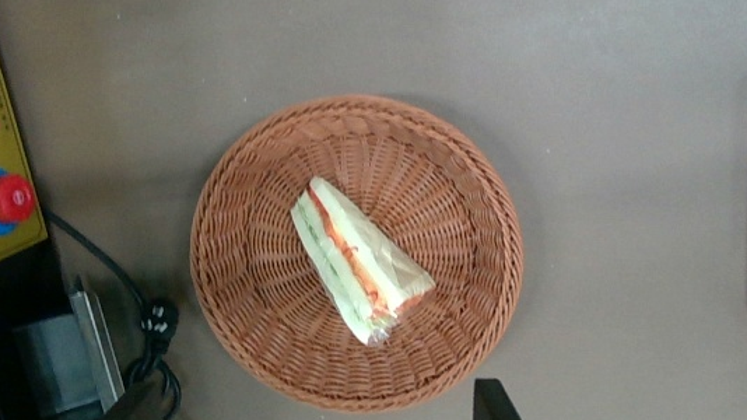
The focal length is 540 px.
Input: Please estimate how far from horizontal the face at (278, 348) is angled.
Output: 46°
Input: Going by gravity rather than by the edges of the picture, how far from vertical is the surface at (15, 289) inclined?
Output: 4°
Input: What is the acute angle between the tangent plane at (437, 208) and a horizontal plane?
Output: 8°
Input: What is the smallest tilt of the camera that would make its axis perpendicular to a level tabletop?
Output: 14°
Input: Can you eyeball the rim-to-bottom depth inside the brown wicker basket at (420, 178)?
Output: 1.8 inches
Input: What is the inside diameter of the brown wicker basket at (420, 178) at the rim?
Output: 10.4 inches
